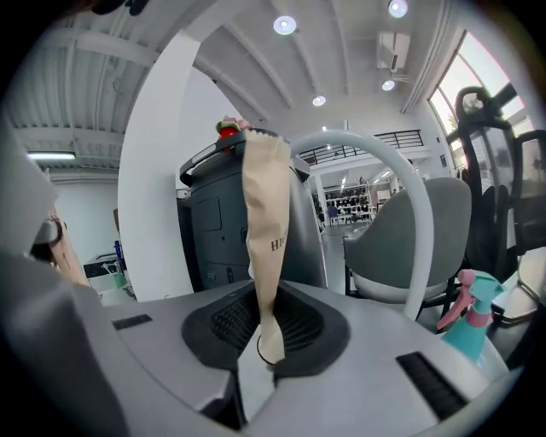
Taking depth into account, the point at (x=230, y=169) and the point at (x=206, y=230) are 10.2 inches apart.
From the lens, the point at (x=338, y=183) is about 226.5 inches away.
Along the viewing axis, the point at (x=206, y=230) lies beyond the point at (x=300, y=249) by 3.7 inches.
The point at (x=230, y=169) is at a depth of 16.8 inches.
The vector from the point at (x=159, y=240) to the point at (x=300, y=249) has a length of 20.9 inches.
